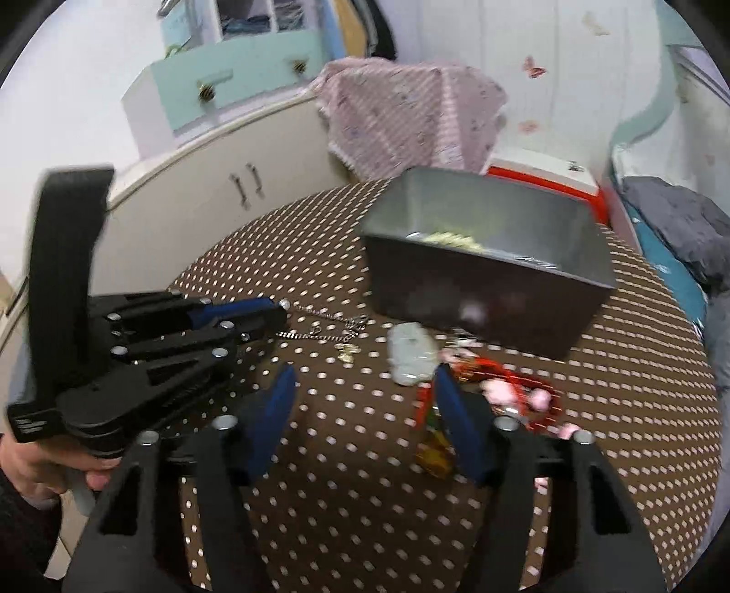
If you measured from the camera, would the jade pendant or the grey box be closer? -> the grey box
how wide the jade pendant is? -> 3.1 cm
